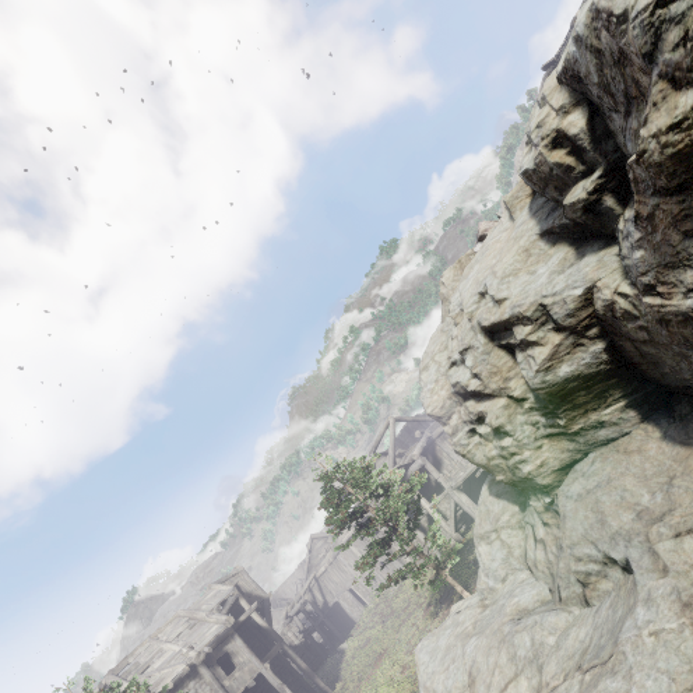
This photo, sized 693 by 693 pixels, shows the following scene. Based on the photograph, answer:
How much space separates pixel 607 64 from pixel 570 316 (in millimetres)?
2741

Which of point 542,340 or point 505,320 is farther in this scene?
point 505,320

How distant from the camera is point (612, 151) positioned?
4.54 m

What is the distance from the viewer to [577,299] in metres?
5.42

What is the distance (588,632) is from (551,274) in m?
4.94

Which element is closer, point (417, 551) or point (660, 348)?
point (660, 348)

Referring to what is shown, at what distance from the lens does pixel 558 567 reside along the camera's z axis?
718 centimetres

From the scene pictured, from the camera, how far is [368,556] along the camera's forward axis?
49.7 feet

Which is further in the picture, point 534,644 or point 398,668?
point 398,668

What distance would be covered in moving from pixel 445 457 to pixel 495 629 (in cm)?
1914

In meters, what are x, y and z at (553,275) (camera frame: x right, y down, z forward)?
(2.77, -0.90, 5.87)

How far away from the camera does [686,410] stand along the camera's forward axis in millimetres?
5462

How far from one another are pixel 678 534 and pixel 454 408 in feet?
15.9

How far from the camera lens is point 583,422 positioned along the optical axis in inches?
259

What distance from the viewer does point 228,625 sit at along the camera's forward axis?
76.6ft

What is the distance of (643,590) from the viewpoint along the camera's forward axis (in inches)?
190

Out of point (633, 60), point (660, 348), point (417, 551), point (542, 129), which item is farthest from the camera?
point (417, 551)

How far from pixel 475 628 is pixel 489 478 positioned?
3733mm

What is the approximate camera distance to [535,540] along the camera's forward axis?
8472 millimetres

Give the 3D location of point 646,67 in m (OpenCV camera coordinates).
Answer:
(2.06, -1.88, 3.13)

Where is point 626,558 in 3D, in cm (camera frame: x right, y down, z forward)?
(360, 272, 529)

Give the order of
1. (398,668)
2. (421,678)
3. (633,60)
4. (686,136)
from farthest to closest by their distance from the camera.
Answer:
(398,668) → (421,678) → (633,60) → (686,136)

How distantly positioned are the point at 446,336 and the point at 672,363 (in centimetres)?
508
